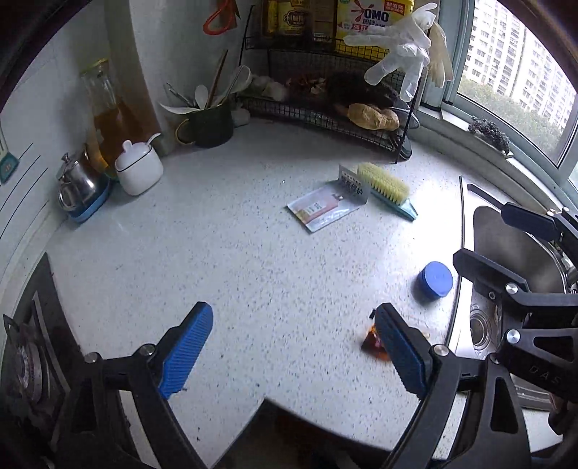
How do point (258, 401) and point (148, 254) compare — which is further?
point (148, 254)

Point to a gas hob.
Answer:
(25, 357)

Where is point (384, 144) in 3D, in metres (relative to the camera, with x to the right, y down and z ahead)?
(0.171, -0.178, 0.348)

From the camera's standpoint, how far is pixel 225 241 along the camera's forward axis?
0.863 feet

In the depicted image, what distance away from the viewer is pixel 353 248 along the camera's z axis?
0.257 m

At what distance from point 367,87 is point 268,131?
0.218 meters

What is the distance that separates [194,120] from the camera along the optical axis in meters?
0.335

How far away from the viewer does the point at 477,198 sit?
320mm

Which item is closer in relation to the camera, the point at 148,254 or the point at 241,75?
the point at 148,254

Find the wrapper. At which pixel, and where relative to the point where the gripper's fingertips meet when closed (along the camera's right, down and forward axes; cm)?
[372, 343], offset (8.2, 6.7, 6.3)

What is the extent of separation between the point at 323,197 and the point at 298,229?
2.59 inches

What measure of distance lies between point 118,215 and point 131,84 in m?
0.257

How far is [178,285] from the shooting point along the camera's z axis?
22.9 centimetres

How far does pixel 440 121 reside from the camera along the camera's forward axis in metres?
0.343

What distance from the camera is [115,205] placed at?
0.309 meters

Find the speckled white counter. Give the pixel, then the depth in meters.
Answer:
[235,253], 0.254 meters

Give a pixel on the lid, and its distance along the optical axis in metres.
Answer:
(435, 280), 0.210 metres

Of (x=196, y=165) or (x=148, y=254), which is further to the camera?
(x=196, y=165)

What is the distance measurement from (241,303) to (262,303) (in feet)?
0.074

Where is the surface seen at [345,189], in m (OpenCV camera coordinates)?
(0.082, -0.077, 0.313)

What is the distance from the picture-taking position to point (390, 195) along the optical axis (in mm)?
285
